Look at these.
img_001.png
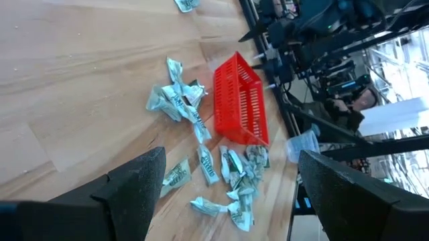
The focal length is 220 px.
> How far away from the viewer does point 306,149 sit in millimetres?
667 mm.
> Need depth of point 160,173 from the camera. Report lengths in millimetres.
99 mm.
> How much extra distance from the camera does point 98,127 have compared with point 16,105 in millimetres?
46 mm.
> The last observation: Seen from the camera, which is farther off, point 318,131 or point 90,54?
Point 318,131.
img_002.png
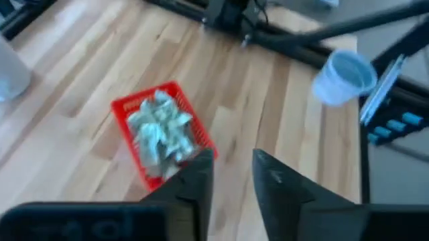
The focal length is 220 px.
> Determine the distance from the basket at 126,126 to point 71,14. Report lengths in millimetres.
305 mm.
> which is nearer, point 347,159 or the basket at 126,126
The basket at 126,126.
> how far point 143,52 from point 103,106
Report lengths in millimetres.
143 mm.
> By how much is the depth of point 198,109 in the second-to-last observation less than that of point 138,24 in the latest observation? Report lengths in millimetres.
133 mm.
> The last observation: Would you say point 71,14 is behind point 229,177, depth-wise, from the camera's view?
Yes.
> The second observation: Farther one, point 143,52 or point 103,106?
Point 143,52.
